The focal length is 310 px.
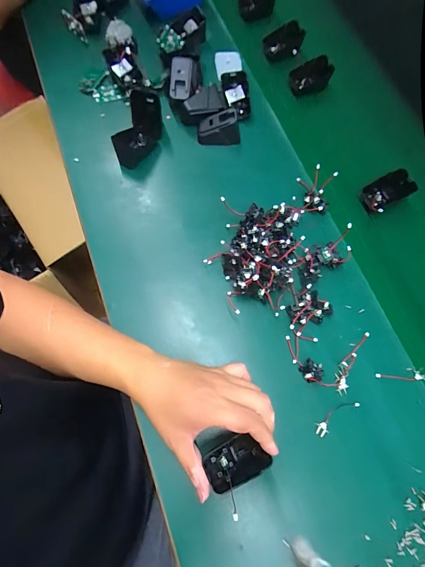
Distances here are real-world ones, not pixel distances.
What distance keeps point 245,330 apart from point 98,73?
19.11 inches

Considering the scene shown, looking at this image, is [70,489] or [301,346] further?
[301,346]

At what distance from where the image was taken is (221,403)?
1.016 ft

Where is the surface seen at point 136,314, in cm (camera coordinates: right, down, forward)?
(-9.9, 4.1, 40.3)

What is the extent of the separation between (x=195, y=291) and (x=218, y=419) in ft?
0.57

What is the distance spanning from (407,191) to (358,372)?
273mm

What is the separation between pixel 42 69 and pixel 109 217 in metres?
0.37

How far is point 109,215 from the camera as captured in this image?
44.6cm

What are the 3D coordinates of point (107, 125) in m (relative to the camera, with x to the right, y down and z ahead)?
(-0.170, -0.255, 0.494)

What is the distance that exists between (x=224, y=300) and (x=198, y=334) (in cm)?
5.7

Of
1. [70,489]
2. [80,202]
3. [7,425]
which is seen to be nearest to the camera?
[7,425]

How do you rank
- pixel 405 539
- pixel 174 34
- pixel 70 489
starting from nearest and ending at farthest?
1. pixel 70 489
2. pixel 405 539
3. pixel 174 34

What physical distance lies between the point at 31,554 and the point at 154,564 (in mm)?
287

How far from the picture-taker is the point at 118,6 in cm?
55.3

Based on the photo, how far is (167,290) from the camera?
1.377 ft

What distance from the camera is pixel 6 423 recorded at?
0.752ft

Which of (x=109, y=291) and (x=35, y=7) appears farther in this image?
(x=35, y=7)

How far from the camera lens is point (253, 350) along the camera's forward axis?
0.40 meters

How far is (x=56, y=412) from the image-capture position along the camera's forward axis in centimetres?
29.0

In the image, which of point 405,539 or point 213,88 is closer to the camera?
point 405,539

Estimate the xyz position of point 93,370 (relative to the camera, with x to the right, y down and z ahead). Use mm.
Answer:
(-131, 96, 338)

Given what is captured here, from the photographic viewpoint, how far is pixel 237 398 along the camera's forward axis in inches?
12.67

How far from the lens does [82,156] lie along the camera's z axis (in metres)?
0.47
